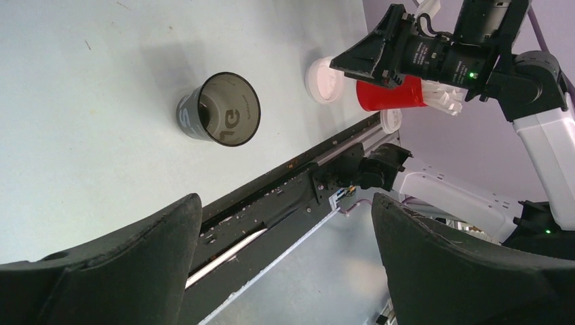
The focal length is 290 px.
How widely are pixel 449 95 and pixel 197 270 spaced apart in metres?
0.578

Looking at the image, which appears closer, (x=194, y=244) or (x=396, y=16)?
(x=194, y=244)

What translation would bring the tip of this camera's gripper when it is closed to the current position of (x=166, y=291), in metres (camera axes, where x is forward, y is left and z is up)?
(-0.044, 0.043, -0.029)

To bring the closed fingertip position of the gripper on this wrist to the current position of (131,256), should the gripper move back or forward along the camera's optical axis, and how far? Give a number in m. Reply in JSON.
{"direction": "back", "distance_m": 0.067}

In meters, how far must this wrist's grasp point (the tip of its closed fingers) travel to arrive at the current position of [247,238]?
0.357

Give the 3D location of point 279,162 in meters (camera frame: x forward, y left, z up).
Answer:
(0.534, 0.017, 0.003)

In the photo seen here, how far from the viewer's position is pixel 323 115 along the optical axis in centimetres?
62.2

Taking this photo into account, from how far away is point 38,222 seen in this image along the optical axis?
0.977 ft

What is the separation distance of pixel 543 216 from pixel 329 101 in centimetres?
39.8

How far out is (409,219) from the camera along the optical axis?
0.104 m

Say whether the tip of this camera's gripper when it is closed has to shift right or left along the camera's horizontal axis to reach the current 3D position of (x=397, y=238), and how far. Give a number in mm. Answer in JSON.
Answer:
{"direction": "right", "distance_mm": 44}

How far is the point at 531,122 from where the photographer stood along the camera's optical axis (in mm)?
357

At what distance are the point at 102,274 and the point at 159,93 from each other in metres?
0.354

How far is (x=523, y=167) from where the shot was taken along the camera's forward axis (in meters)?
0.690

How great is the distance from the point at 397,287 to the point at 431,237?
0.126 ft

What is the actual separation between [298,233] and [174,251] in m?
0.469

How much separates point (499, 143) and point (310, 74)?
50.8cm

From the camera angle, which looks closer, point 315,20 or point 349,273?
point 315,20

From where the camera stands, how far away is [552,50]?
57.6 centimetres

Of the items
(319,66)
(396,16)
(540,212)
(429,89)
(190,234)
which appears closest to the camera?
(190,234)

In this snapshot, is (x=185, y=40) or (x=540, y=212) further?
(x=540, y=212)

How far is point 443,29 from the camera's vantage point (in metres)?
0.689

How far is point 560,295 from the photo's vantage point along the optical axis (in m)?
0.049

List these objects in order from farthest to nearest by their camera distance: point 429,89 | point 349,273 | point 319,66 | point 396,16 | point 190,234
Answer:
point 349,273
point 429,89
point 319,66
point 396,16
point 190,234

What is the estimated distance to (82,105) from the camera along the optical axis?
1.052 ft

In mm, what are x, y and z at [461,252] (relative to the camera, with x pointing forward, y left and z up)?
(73, -44, -22)

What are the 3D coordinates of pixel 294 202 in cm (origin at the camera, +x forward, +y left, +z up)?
(56.1, -1.1, -7.5)
